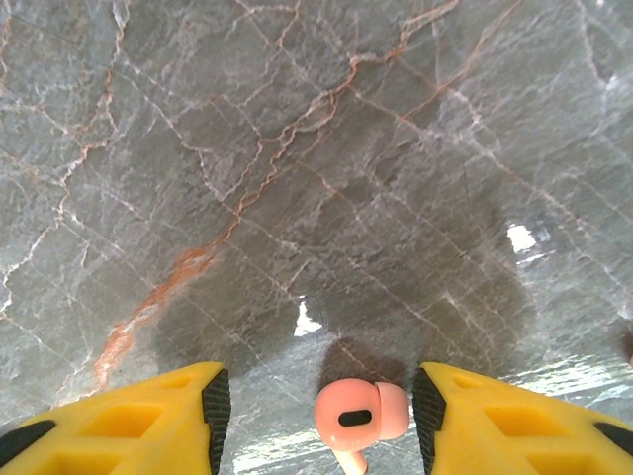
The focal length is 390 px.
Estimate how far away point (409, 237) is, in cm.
7.9
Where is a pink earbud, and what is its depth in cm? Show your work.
Position in the image: (358, 416)
Endpoints: (330, 446), (390, 383)
Span in the image = √((390 − 330)² + (446 − 383)²) = 87 px
Physical span ≈ 1.9 cm
Distance = focal length × physical span / span in the image = 390 × 1.9 / 87 = 8.5 cm
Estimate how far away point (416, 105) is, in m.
0.070
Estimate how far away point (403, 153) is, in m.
0.073
